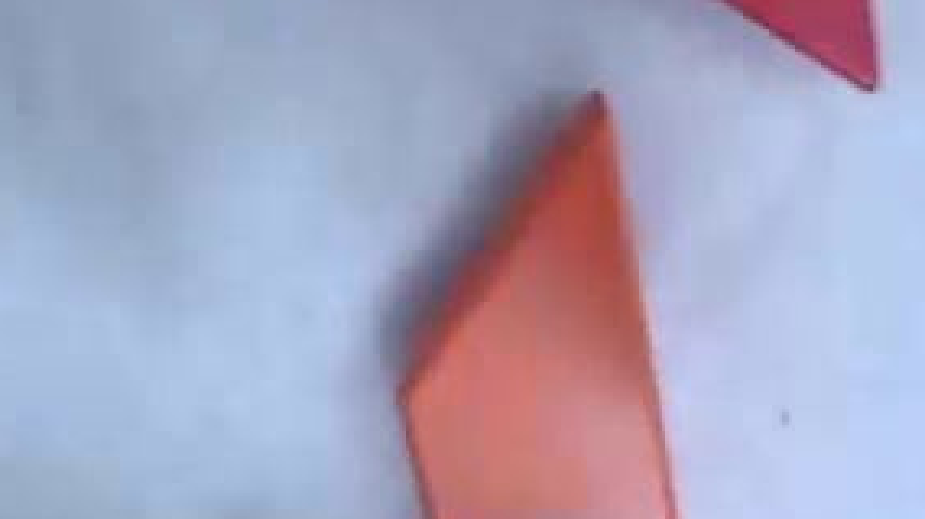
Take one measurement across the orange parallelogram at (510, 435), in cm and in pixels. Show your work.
Physical span ≈ 2.8 cm
Opposite edges: (409, 454), (661, 409)
Span in pixels = sqrt((661 - 409)^2 + (454 - 409)^2) = 256 px
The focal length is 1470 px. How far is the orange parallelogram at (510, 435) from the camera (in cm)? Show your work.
Distance from the camera = focal length * physical span / span in pixels = 1470 * 2.8 / 256 = 16.1 cm
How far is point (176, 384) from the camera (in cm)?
16.0
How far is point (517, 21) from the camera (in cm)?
14.2
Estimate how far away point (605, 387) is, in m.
0.159
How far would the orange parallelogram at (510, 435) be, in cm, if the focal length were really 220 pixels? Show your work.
Distance from the camera = focal length * physical span / span in pixels = 220 * 2.8 / 256 = 2.4 cm
